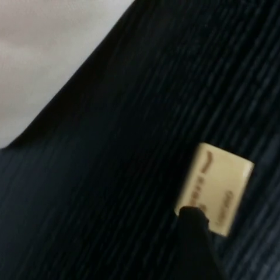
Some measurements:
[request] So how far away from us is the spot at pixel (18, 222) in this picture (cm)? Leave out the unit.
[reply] 18.1
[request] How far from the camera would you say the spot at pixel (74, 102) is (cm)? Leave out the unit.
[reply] 18.2
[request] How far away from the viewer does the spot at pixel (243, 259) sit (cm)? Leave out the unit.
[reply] 17.5
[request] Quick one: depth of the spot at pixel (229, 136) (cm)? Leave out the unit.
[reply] 17.8
